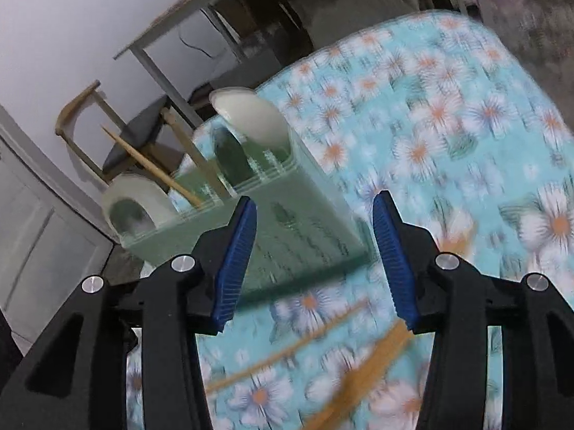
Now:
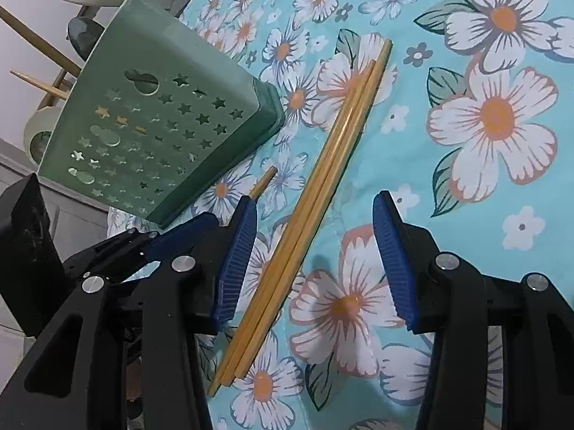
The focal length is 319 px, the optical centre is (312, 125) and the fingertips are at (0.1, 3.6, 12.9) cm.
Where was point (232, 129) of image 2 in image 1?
[335, 260]
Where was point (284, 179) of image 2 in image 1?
[375, 309]
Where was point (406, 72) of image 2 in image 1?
[487, 252]
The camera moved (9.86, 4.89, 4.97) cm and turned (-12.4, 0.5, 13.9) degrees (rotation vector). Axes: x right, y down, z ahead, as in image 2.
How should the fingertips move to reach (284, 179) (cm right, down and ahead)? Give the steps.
Same point in image 1: (375, 309)
Lens distortion: too large to triangulate
Depth by eye ≈ 20.4 cm
Right of the camera = (x - centre x) * depth / focal length = (284 - 312) * 20.4 / 319 = -1.8 cm
Down from the camera = (y - centre y) * depth / focal length = (179 - 125) * 20.4 / 319 = 3.5 cm
From the fingertips = (right, down, depth) - fingertips = (-1.8, 3.5, 20.4) - (0.1, 3.6, 12.9) = (-1.9, -0.1, 7.5) cm
Would closing now pinch that exact spot? no
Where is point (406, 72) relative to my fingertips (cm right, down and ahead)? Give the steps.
Same point in image 1: (487, 252)
Lens distortion: too large to triangulate
Depth by eye ≈ 17.9 cm
Right of the camera ≈ 5.5 cm
Down from the camera ≈ -3.1 cm
From the fingertips = (right, down, depth) - fingertips = (5.5, -3.1, 17.9) - (0.1, 3.6, 12.9) = (5.4, -6.7, 5.0) cm
Would closing now pinch that exact spot? no
